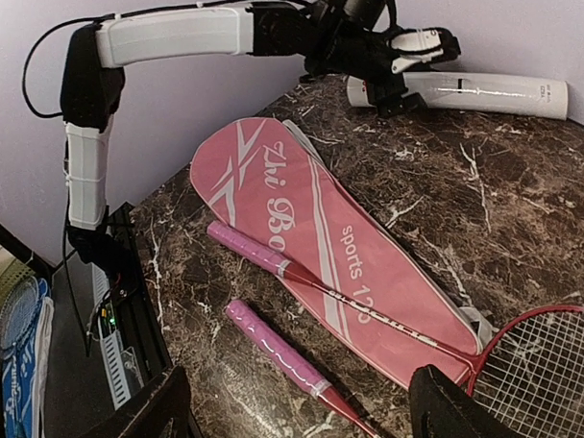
Query: L/R offset to the racket near <543, 377> from the tips? A rough figure will do. Don't use digits.
Result: Right by twenty-four centimetres.
Query: My camera shows the racket near <543, 377>; should I move up or down in this frame to point straight at it?
Result: Down.
Query: How far forward must the end effector still travel before its fingertips come level with the racket near <543, 377>? A rough figure will do. Don't use digits.
Result: Eight centimetres.
